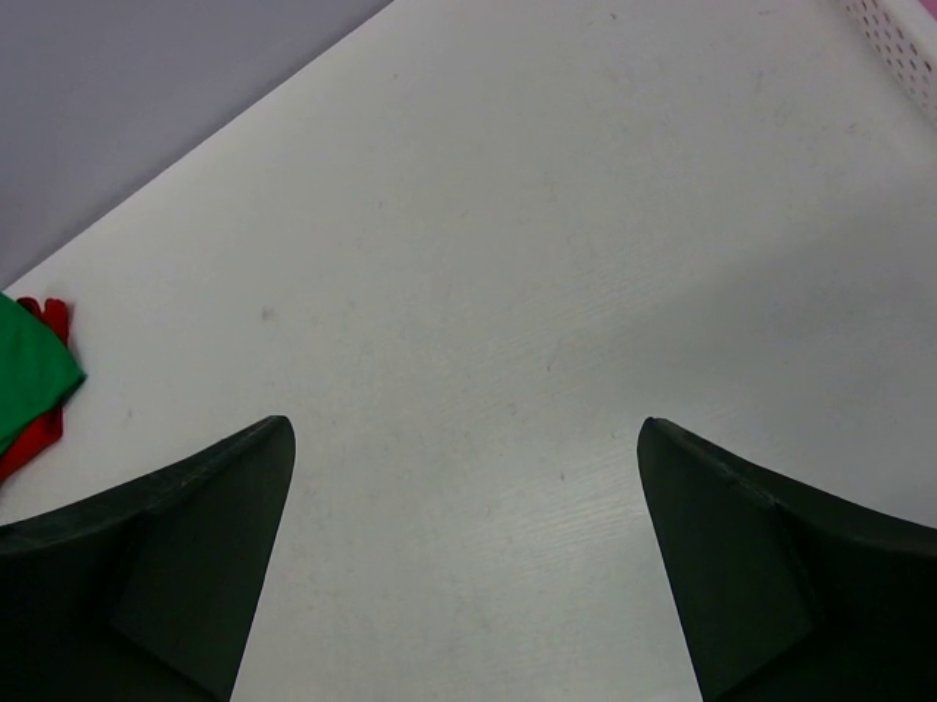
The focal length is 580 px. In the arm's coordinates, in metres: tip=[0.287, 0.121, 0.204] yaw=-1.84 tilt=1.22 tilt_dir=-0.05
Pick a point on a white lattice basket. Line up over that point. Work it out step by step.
White lattice basket: at (899, 28)
Spot straight below the gripper: (642, 476)
Offset right in the image ≈ 0.143 m
Offset up in the image ≈ 0.185 m
Image right, in the arm's axes = (cos(yaw), sin(yaw)) = (cos(-1.84), sin(-1.84)) = (-0.266, -0.964)
Image up, in the arm's axes = (-sin(yaw), cos(yaw)) = (0.964, -0.266)
Move = offset right × image right + offset up × image up = 0.143 × (-0.266, -0.964) + 0.185 × (0.964, -0.266) = (0.140, -0.187) m
Goal = tip + move = (0.287, 0.121) + (0.140, -0.187) = (0.427, -0.066) m
Distance to move = √(0.140² + (-0.187)²) = 0.234 m
Lined up to begin with (within 0.02 m)? 0.234 ≥ 0.02, so no
